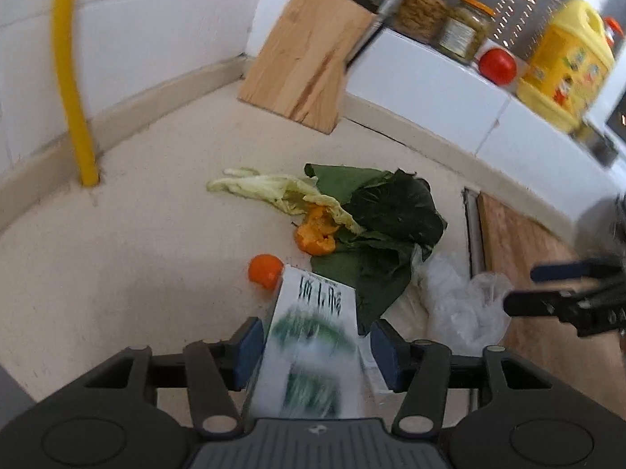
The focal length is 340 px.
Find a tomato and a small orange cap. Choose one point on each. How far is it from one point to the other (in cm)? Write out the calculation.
Tomato: pixel (498, 66), depth ≈ 42.4 cm
Small orange cap: pixel (265, 269), depth ≈ 25.6 cm
Difference across the image ≈ 45.8 cm
Depth difference = 42.4 − 25.6 = 16.8 cm
Total distance = √(difference across the image² + depth difference²) = √(45.8² + 16.8²) = 48.8 cm
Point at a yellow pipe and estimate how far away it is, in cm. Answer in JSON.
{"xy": [70, 70], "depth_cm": 19.8}
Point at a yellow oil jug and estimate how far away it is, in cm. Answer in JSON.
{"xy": [565, 67], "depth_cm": 35.2}
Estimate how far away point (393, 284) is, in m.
0.293
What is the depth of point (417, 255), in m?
0.316
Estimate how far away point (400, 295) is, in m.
0.300
